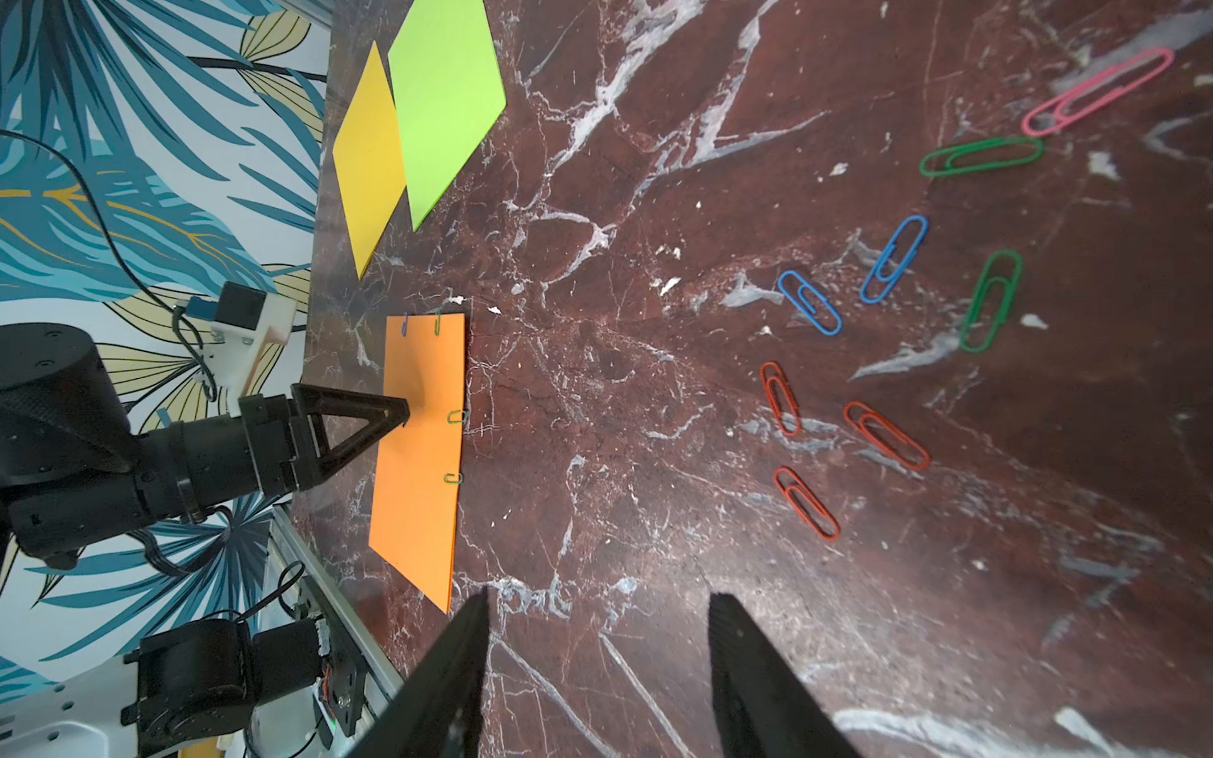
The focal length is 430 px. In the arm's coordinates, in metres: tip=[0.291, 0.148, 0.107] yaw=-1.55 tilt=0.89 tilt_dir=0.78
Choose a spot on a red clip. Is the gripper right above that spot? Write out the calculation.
Red clip: pixel (798, 485)
Going straight down, the gripper lands at: (761, 537)
Gap right in the picture ≈ 0.015 m
Gap up in the picture ≈ 0.021 m
Picture right, in the arm's axes = (cos(yaw), sin(yaw)) = (cos(-1.55), sin(-1.55)) = (0.021, -1.000)
Picture up, in the arm's axes = (-sin(yaw), cos(yaw)) = (1.000, 0.021)
Move = gap right × picture right + gap up × picture up = 0.015 × (0.021, -1.000) + 0.021 × (1.000, 0.021) = (0.021, -0.015) m
Target = tip + move = (0.291, 0.148) + (0.021, -0.015) = (0.312, 0.133) m
Length of the move = √(0.021² + (-0.015)²) = 0.026 m
Lined up (within 0.02 m)? 0.026 ≥ 0.02, so no
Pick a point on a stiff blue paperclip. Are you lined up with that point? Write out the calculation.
Stiff blue paperclip: pixel (802, 304)
Going straight down, the gripper lands at: (761, 537)
Gap right in the picture ≈ 0.022 m
Gap up in the picture ≈ 0.085 m
Picture right, in the arm's axes = (cos(yaw), sin(yaw)) = (cos(-1.55), sin(-1.55)) = (0.021, -1.000)
Picture up, in the arm's axes = (-sin(yaw), cos(yaw)) = (1.000, 0.021)
Move = gap right × picture right + gap up × picture up = 0.022 × (0.021, -1.000) + 0.085 × (1.000, 0.021) = (0.085, -0.020) m
Target = tip + move = (0.291, 0.148) + (0.085, -0.020) = (0.376, 0.128) m
Length of the move = √(0.085² + (-0.020)²) = 0.087 m
Lined up (within 0.02 m)? 0.087 ≥ 0.02, so no
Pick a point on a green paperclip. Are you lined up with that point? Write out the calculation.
Green paperclip: pixel (958, 151)
Going straight down, the gripper lands at: (761, 537)
Gap right in the picture ≈ 0.071 m
Gap up in the picture ≈ 0.121 m
Picture right, in the arm's axes = (cos(yaw), sin(yaw)) = (cos(-1.55), sin(-1.55)) = (0.021, -1.000)
Picture up, in the arm's axes = (-sin(yaw), cos(yaw)) = (1.000, 0.021)
Move = gap right × picture right + gap up × picture up = 0.071 × (0.021, -1.000) + 0.121 × (1.000, 0.021) = (0.122, -0.068) m
Target = tip + move = (0.291, 0.148) + (0.122, -0.068) = (0.413, 0.080) m
Length of the move = √(0.122² + (-0.068)²) = 0.140 m
Lined up (within 0.02 m)? 0.140 ≥ 0.02, so no
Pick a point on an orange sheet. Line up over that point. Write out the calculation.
Orange sheet: pixel (423, 364)
Going straight down, the gripper lands at: (761, 537)
Gap right in the picture ≈ -0.281 m
Gap up in the picture ≈ 0.093 m
Picture right, in the arm's axes = (cos(yaw), sin(yaw)) = (cos(-1.55), sin(-1.55)) = (0.021, -1.000)
Picture up, in the arm's axes = (-sin(yaw), cos(yaw)) = (1.000, 0.021)
Move = gap right × picture right + gap up × picture up = -0.281 × (0.021, -1.000) + 0.093 × (1.000, 0.021) = (0.087, 0.283) m
Target = tip + move = (0.291, 0.148) + (0.087, 0.283) = (0.378, 0.431) m
Length of the move = √(0.087² + 0.283²) = 0.296 m
Lined up before the move (within 0.02 m)? 0.296 ≥ 0.02, so no
